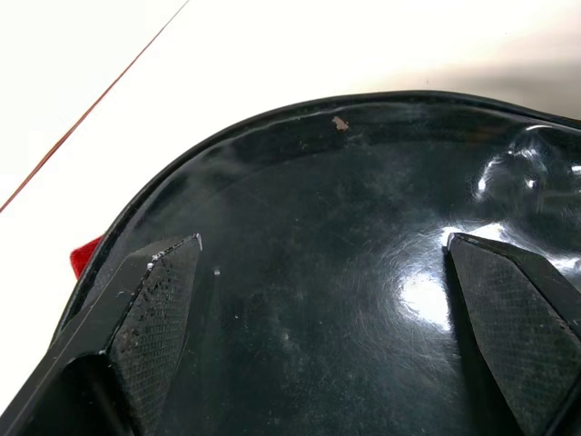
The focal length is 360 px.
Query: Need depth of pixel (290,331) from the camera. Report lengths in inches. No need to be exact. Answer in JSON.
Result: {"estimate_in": 4}
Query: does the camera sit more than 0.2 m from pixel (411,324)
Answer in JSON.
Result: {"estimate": false}
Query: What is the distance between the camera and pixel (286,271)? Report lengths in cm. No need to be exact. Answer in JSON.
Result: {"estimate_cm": 11}
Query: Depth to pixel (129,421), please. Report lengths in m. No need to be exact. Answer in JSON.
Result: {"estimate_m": 0.06}
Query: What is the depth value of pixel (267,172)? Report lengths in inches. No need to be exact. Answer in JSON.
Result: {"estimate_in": 5}
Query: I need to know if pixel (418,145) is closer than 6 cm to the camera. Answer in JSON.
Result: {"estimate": false}
